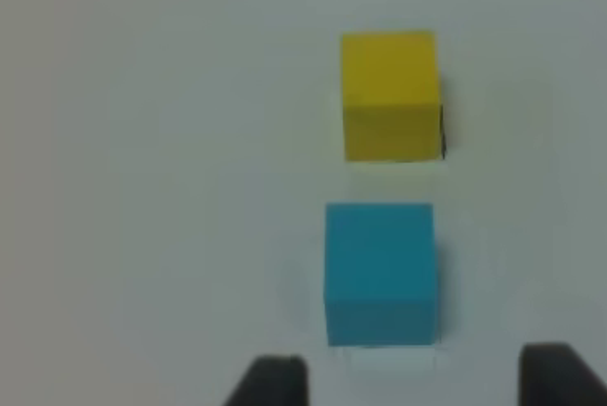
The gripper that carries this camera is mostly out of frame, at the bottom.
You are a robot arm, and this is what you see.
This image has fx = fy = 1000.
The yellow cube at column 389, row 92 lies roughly 30 cm from the fingertips.
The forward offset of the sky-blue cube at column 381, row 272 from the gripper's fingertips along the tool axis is 22 cm.
